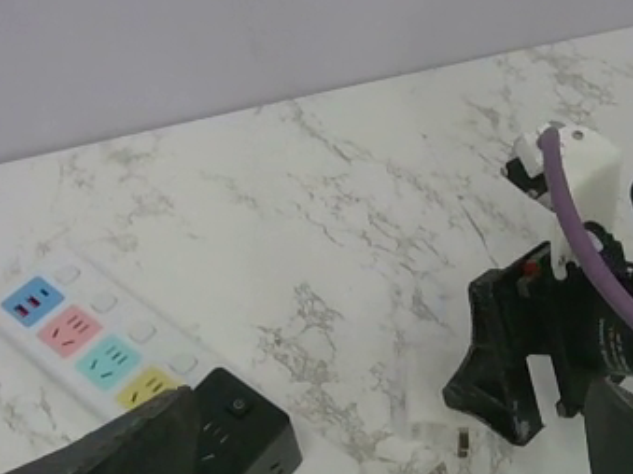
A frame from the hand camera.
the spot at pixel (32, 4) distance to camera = 0.60 meters
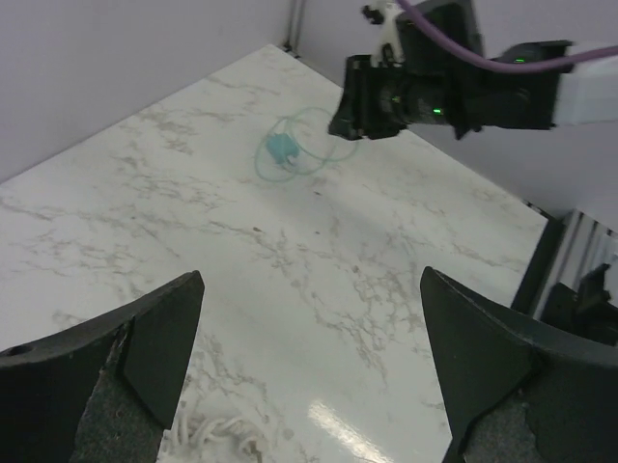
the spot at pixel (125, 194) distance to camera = 0.57 meters
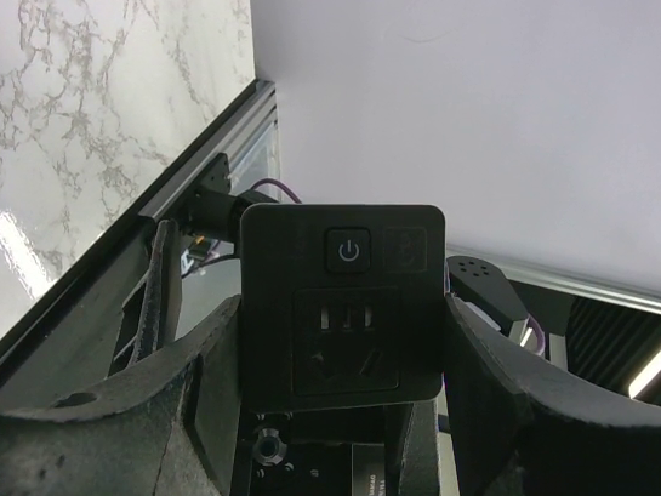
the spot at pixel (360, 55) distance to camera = 0.75 meters
